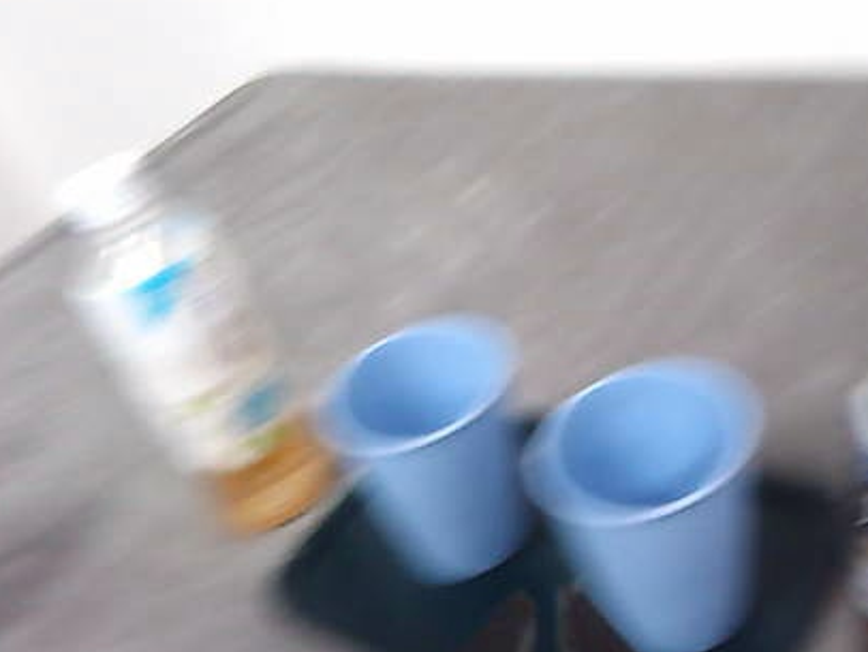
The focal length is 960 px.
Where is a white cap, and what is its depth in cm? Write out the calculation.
Position in the image: (107, 191)
Edges: (93, 165), (118, 220)
Apparent span = sqrt((118 - 93)^2 + (220 - 165)^2) = 60 px
Real span ≈ 2.8 cm
Distance from the camera = focal length * real span / apparent span = 960 * 2.8 / 60 = 44.8 cm
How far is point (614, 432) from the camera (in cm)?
41.3
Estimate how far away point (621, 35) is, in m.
0.834
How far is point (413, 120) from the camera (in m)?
0.877
